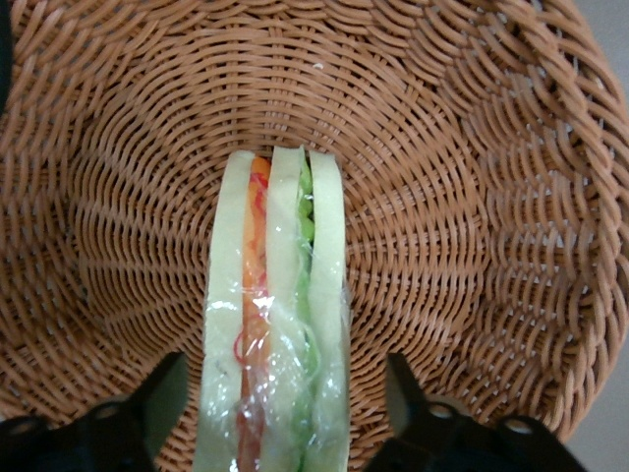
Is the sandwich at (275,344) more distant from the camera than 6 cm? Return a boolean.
True
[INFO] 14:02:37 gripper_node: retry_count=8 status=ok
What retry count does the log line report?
The log line reports a retry count of 8.
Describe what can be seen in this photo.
A sandwich in clear plastic wrap, with layers of pale bread and orange-red and green fillings, lies in a round brown wicker basket. Two dark gripper fingers reach in from the bottom edge, one on each side of the sandwich. A bit of plain grey surface shows beyond the basket on the right.
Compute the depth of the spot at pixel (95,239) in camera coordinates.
About 20.3 cm.
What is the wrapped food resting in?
A brown wicker basket
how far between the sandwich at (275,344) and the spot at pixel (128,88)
About 14.4 cm.
